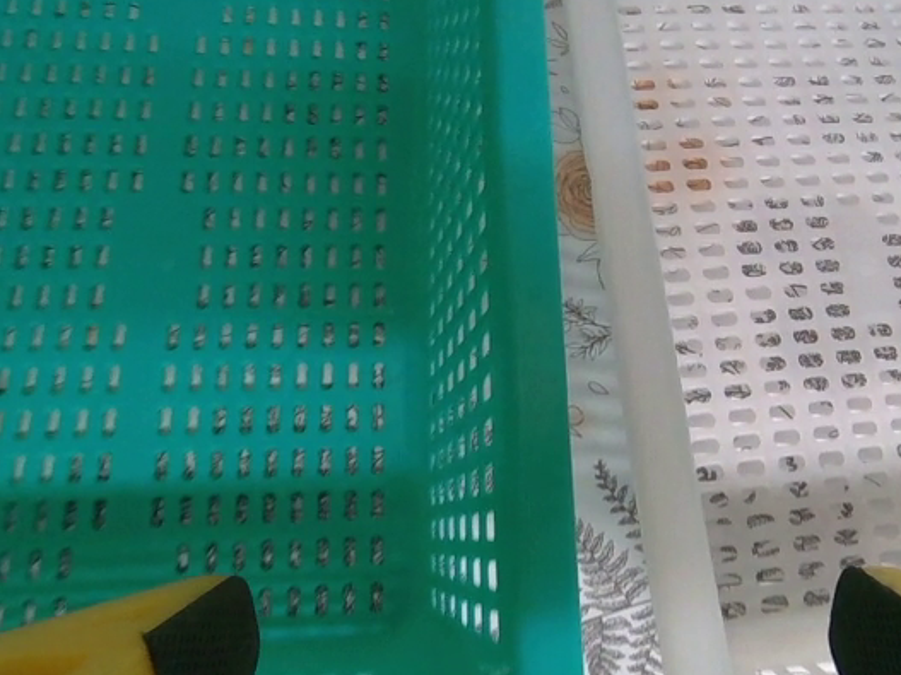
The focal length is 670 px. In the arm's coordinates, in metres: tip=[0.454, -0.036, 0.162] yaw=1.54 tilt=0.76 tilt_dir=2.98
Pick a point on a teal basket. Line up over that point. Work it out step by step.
Teal basket: at (274, 356)
Going straight down, the gripper lands at: (520, 591)
Error right in the image: about -0.078 m
Error up in the image: about 0.077 m
Image right, in the arm's axes = (cos(yaw), sin(yaw)) = (cos(1.54), sin(1.54)) = (0.031, 1.000)
Image up, in the arm's axes = (-sin(yaw), cos(yaw)) = (-1.000, 0.031)
Move = error right * image right + error up * image up = -0.078 * (0.031, 1.000) + 0.077 * (-1.000, 0.031) = (-0.079, -0.076) m
Target = tip + move = (0.454, -0.036) + (-0.079, -0.076) = (0.375, -0.112) m
Length of the move = sqrt((-0.079)^2 + (-0.076)^2) = 0.110 m
Lined up before moving (within 0.02 m)? 0.110 >= 0.02, so no
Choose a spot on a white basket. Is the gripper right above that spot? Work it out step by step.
White basket: at (828, 130)
Going straight down, the gripper lands at: (520, 591)
Error right in the image: about 0.143 m
Error up in the image: about 0.183 m
Image right, in the arm's axes = (cos(yaw), sin(yaw)) = (cos(1.54), sin(1.54)) = (0.031, 1.000)
Image up, in the arm's axes = (-sin(yaw), cos(yaw)) = (-1.000, 0.031)
Move = error right * image right + error up * image up = 0.143 * (0.031, 1.000) + 0.183 * (-1.000, 0.031) = (-0.179, 0.149) m
Target = tip + move = (0.454, -0.036) + (-0.179, 0.149) = (0.275, 0.113) m
Length of the move = sqrt((-0.179)^2 + 0.149^2) = 0.233 m
Lined up (within 0.02 m)? 0.233 >= 0.02, so no
